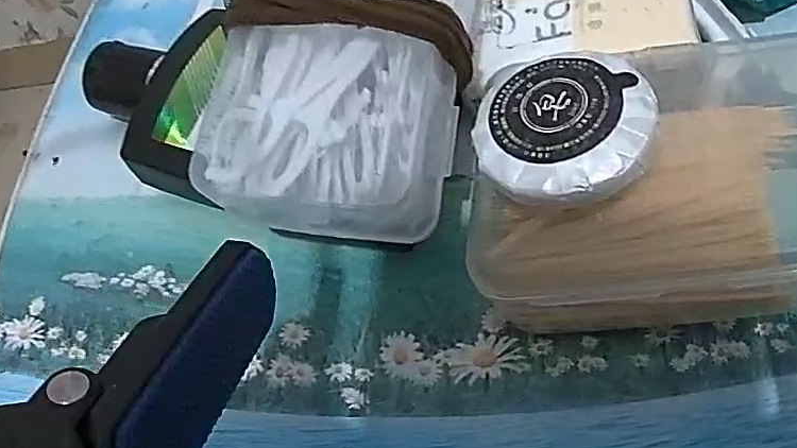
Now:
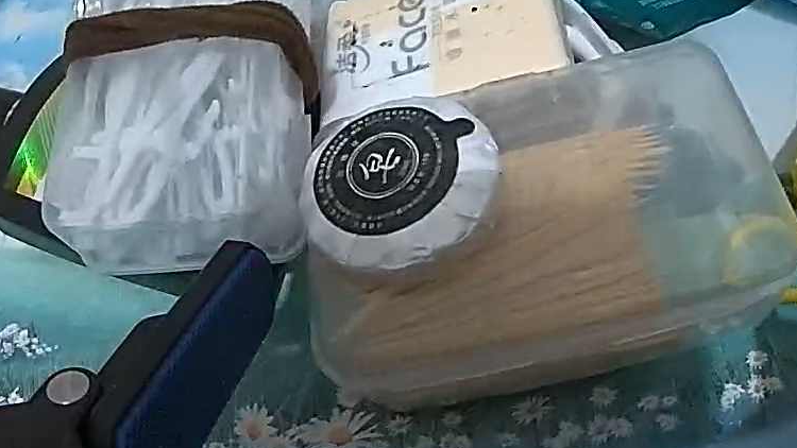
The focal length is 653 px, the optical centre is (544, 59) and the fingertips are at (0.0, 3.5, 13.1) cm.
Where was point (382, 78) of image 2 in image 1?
[526, 41]
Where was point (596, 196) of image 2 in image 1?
[736, 158]
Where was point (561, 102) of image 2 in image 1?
[709, 72]
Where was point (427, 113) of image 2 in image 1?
[596, 64]
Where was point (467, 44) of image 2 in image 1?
[606, 16]
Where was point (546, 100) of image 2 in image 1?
[697, 69]
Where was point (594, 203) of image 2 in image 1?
[733, 164]
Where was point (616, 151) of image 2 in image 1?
[756, 119]
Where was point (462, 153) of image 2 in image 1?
[626, 101]
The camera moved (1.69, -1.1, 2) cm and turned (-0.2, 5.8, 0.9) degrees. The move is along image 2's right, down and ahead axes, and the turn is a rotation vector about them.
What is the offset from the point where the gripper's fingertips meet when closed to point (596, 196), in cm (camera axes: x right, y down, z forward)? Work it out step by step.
Same point in image 1: (736, 158)
Lens distortion: small
Without the rotation = (736, 158) rotated by (0.2, -5.8, -0.9) degrees = (667, 151)
Disparity in x = 667 - 596 = 71 px
Pixels from centre = 667 - 544 = 123 px
Depth = (focal length * move right - pixels from centre * move ahead) / disparity = (653 * 1.69 - 123 * 2) / 71 = (1103.57 - 246) / 71 = 857.57 / 71 = 12.1 cm
Right of the camera = (x - centre x) * depth / focal length = (596 - 544) * 12.1 / 653 = 1.0 cm
Down from the camera = (y - centre y) * depth / focal length = (196 - 59) * 12.1 / 653 = 2.5 cm
From the fingertips = (right, down, depth) - fingertips = (1.0, 2.5, 12.1) - (0.0, 3.5, 13.1) = (1.0, -1.0, -1.0) cm
Between the fingers? maybe
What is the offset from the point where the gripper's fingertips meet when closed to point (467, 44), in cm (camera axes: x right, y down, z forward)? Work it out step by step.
Same point in image 1: (606, 16)
Lens distortion: small
Without the rotation = (606, 16) rotated by (0.2, -5.8, -0.9) degrees = (539, 13)
Disparity in x = 539 - 467 = 72 px
Pixels from centre = 539 - 544 = -5 px
Depth = (focal length * move right - pixels from centre * move ahead) / disparity = (653 * 1.69 - (-5) * 2) / 72 = (1103.57 - (-10)) / 72 = 1113.57 / 72 = 15.5 cm
Right of the camera = (x - centre x) * depth / focal length = (467 - 544) * 15.5 / 653 = -1.8 cm
Down from the camera = (y - centre y) * depth / focal length = (44 - 59) * 15.5 / 653 = -0.4 cm
From the fingertips = (right, down, depth) - fingertips = (-1.8, -0.4, 15.5) - (0.0, 3.5, 13.1) = (-1.8, -3.9, 2.4) cm
Between the fingers? no
